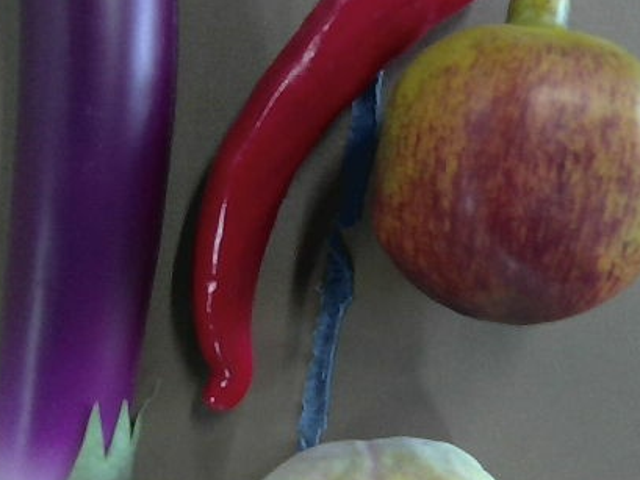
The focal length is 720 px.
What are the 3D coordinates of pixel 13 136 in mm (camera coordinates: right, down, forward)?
(-94, -32, 221)

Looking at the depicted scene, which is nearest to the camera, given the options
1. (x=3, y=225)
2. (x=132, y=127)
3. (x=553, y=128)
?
(x=553, y=128)

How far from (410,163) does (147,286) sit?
8.3 cm

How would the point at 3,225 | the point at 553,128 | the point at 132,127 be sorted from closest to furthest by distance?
the point at 553,128, the point at 132,127, the point at 3,225

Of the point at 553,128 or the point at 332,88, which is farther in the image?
the point at 332,88

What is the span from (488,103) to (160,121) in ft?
0.299

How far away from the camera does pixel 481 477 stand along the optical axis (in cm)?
18.6

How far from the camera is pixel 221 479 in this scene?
227 millimetres

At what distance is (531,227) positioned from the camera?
15.7 centimetres

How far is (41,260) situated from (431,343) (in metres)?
0.118

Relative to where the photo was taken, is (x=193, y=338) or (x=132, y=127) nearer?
(x=132, y=127)

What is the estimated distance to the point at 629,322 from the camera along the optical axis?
23.3 centimetres

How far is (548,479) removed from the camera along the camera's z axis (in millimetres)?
233

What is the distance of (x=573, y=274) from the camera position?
16.2cm

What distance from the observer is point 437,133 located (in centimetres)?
16.3

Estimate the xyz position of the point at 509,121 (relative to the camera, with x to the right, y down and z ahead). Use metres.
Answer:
(0.041, -0.026, 0.155)

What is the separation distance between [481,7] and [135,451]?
0.576 ft

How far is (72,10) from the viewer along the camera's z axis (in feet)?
0.624

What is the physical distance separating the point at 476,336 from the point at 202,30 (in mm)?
129

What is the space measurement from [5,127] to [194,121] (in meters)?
0.057

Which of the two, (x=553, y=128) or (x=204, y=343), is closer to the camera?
(x=553, y=128)

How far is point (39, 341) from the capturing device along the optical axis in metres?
0.191

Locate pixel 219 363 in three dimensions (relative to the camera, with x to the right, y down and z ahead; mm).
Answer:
(-29, 36, 213)
